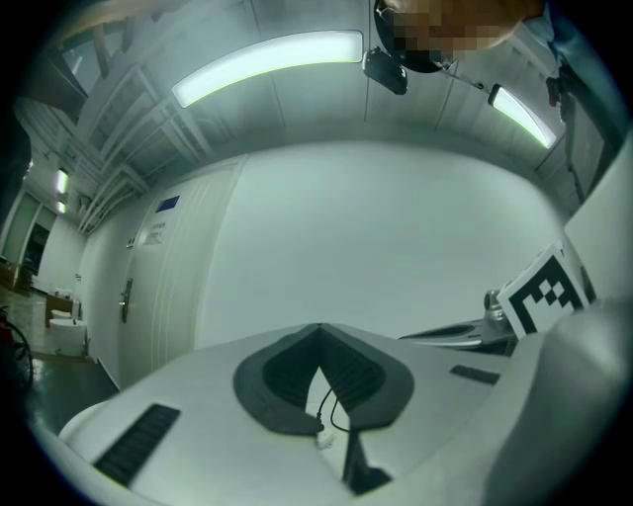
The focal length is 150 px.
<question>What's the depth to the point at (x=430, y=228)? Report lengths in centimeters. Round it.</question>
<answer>About 56 centimeters</answer>
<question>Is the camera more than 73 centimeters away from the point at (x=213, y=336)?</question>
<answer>No</answer>
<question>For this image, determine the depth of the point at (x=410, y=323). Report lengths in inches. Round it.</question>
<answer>About 17 inches</answer>
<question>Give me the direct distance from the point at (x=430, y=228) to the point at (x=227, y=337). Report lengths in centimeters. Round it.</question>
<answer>About 94 centimeters</answer>
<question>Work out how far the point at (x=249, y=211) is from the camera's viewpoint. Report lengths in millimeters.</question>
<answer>About 678 millimeters</answer>
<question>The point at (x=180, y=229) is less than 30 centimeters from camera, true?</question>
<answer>No</answer>
